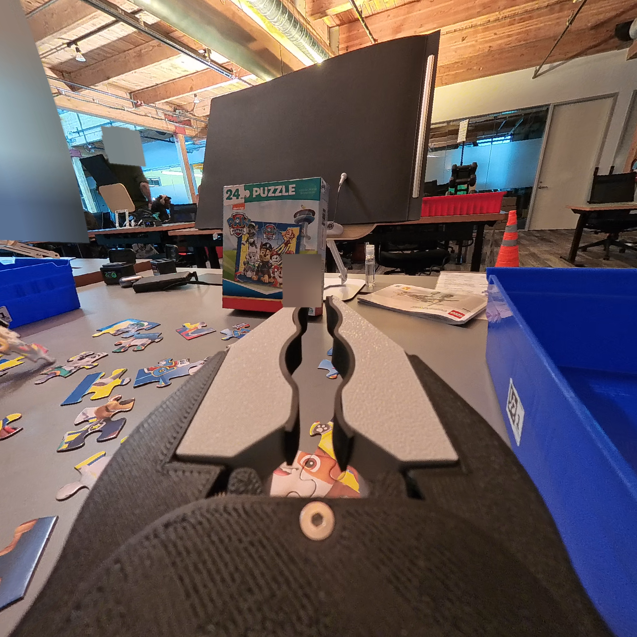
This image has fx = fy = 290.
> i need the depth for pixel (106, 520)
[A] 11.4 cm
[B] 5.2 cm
[B] 5.2 cm
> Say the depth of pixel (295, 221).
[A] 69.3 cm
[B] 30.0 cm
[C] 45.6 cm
[C] 45.6 cm
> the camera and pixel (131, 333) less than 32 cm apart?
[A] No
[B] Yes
[A] No
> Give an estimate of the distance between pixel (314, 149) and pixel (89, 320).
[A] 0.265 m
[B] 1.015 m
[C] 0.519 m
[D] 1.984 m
[C] 0.519 m
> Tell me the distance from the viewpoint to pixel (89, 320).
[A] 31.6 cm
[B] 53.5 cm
[B] 53.5 cm
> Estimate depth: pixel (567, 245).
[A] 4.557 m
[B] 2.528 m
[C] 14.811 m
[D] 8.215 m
[A] 4.557 m
